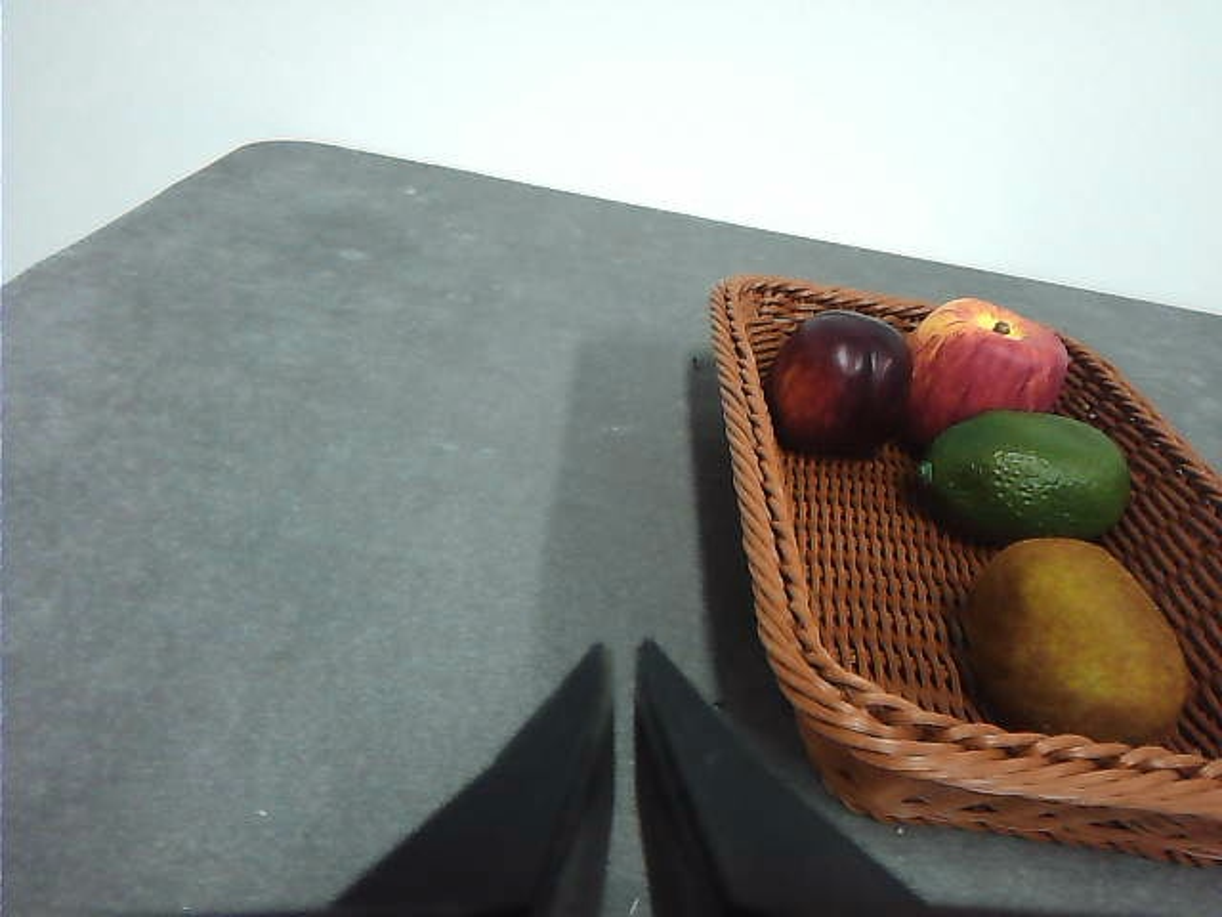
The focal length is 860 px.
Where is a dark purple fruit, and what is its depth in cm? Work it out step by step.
Pixel: (837, 379)
Opposite edges: (840, 312), (840, 453)
Size in pixels = 453 - 312 = 141 px
Real size: about 6.2 cm
Depth = focal length * real size / size in pixels = 860 * 6.2 / 141 = 37.8 cm
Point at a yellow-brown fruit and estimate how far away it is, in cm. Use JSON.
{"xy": [1075, 637], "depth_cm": 25.2}
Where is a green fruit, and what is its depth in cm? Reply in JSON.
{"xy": [1022, 472], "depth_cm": 33.5}
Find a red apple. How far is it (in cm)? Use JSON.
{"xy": [982, 363], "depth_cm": 37.2}
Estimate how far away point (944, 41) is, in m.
0.637
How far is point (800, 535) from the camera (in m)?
0.342
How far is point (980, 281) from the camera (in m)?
0.704
